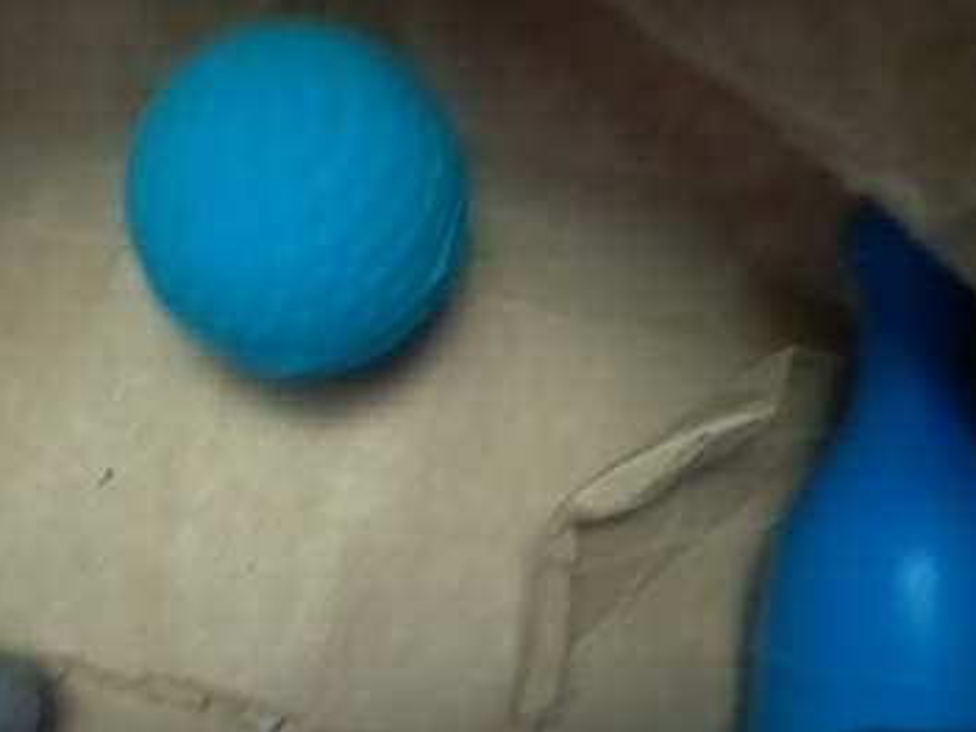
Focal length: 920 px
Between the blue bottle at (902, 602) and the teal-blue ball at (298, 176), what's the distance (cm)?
8.3 cm
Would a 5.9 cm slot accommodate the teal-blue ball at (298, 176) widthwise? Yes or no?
yes
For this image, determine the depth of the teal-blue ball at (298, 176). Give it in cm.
9.9 cm
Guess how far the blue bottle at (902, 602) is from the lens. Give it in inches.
4.1 in
